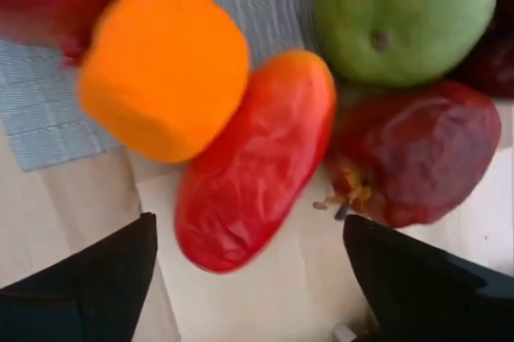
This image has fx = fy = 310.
fingertip-to-red fruit at pixel 246,179 distance (metres): 0.028
the green pear at pixel 394,42 vertical misalignment, end effector frame (metres): 0.062 up
fingertip-to-green pear at pixel 394,42 lateral offset (metres): 0.066 right
